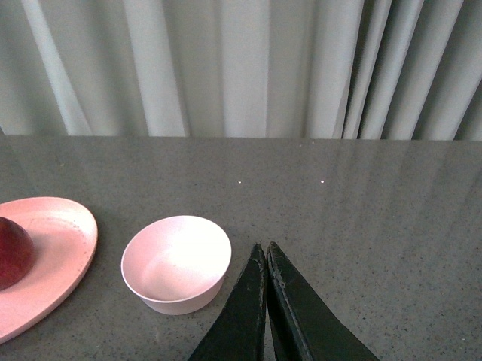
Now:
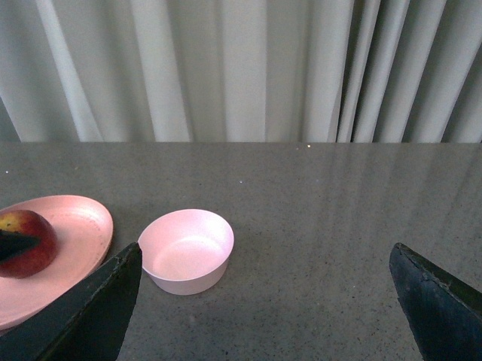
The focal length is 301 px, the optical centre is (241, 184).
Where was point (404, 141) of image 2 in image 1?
[414, 138]
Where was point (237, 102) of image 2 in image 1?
[236, 95]
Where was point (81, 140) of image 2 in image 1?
[69, 133]
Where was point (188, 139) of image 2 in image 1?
[184, 134]
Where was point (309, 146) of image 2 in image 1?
[313, 142]
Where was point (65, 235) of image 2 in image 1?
[45, 241]
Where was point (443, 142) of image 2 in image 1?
[456, 140]
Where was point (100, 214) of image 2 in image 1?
[84, 219]
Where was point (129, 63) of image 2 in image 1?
[120, 51]
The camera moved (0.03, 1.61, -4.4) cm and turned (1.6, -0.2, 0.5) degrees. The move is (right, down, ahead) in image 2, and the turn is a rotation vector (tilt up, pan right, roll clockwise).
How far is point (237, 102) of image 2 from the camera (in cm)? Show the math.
Same point in image 1: (236, 95)
Lens distortion: small
Without the rotation = (236, 95) rotated by (-1.6, 0.2, -0.5) degrees = (236, 104)
Disparity in y = 104 - 102 = 2 px, too small to triangulate
Estimated depth: about 67.2 cm
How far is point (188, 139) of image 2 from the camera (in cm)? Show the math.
Same point in image 1: (184, 134)
Lens distortion: small
Without the rotation = (184, 134) rotated by (-1.6, 0.2, -0.5) degrees = (185, 143)
Disparity in y = 143 - 139 = 4 px, too small to triangulate
Estimated depth: about 73.1 cm
